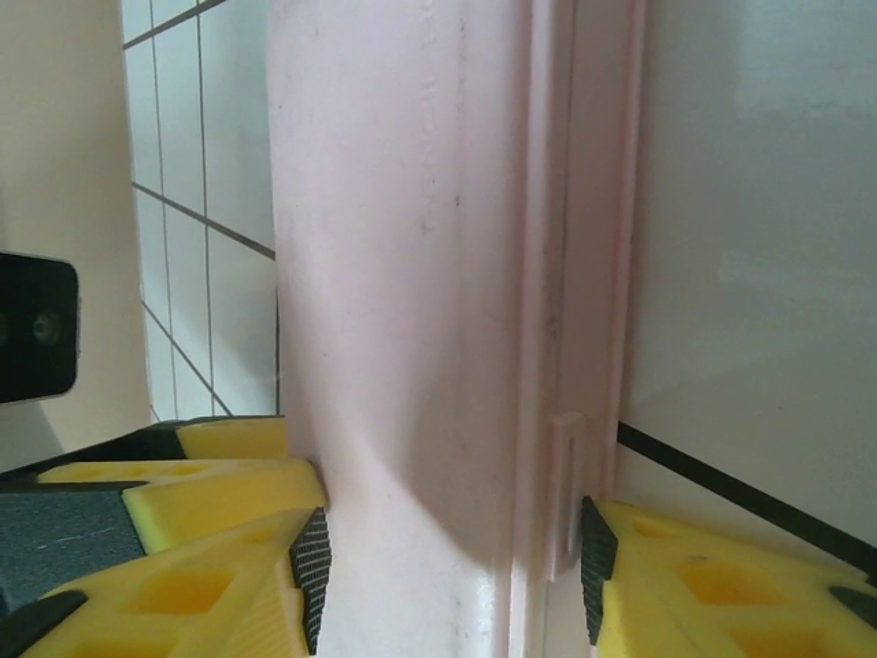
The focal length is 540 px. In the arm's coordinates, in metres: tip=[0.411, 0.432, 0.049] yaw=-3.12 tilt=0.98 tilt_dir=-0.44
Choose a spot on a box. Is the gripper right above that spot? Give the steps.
Box: at (411, 274)
Spot straight below the gripper: (461, 530)
Error right in the image: about -0.009 m
Error up in the image: about 0.045 m
Image right, in the arm's axes = (cos(yaw), sin(yaw)) = (cos(-3.12), sin(-3.12)) = (-1.000, -0.022)
Image up, in the arm's axes = (-sin(yaw), cos(yaw)) = (0.022, -1.000)
Move = error right * image right + error up * image up = -0.009 * (-1.000, -0.022) + 0.045 * (0.022, -1.000) = (0.010, -0.045) m
Target = tip + move = (0.411, 0.432) + (0.010, -0.045) = (0.421, 0.387) m
Distance to move = sqrt(0.010^2 + (-0.045)^2) = 0.046 m
Lined up (within 0.02 m)? 0.046 >= 0.02, so no
